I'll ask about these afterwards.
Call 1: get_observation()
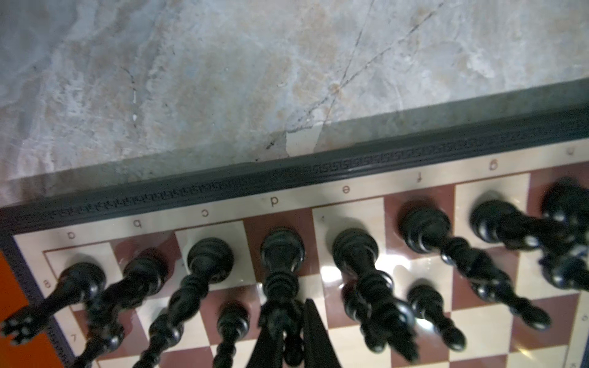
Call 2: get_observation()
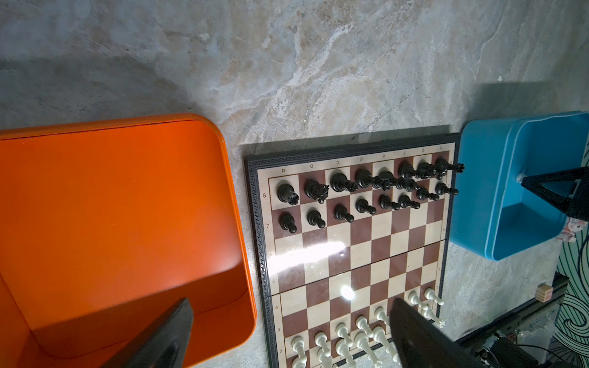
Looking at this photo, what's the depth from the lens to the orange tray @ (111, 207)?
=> 177 mm.
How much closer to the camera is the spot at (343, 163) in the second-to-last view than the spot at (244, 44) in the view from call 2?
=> 103 mm.
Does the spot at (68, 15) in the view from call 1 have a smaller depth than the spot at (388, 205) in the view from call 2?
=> Yes.
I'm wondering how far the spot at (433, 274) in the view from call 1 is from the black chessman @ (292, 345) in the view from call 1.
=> 74 mm.
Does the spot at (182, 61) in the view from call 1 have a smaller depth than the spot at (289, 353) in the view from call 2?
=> Yes.
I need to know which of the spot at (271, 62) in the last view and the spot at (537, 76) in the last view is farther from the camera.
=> The spot at (537, 76) in the last view.
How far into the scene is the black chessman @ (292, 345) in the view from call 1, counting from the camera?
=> 67 mm.
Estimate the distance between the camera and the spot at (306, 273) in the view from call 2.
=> 241 mm.
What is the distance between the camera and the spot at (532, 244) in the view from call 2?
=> 320 mm.
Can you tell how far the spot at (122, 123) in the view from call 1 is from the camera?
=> 97 mm.
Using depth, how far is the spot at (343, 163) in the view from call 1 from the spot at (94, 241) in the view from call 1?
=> 115 mm.
